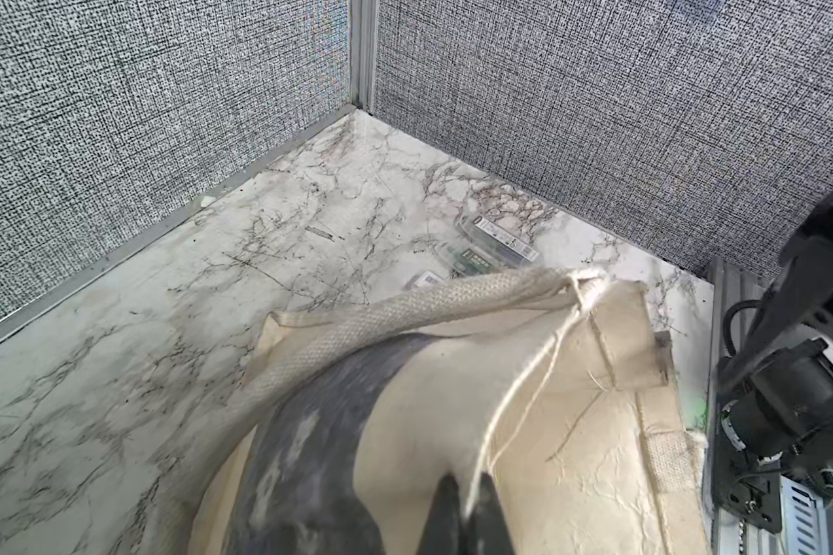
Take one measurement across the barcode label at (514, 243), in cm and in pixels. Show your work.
Physical size ~ 10.6 cm
Endpoints: (478, 219), (536, 258)
Apparent size = sqrt((536 - 478)**2 + (258 - 219)**2) = 70 px
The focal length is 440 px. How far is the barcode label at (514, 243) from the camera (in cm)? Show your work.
Distance = focal length * physical size / apparent size = 440 * 10.6 / 70 = 66.6 cm
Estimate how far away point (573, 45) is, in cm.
64.1
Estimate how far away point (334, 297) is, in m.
0.54
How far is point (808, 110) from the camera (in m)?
0.56
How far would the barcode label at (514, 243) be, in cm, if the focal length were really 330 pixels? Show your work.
Distance = focal length * physical size / apparent size = 330 * 10.6 / 70 = 50.0 cm
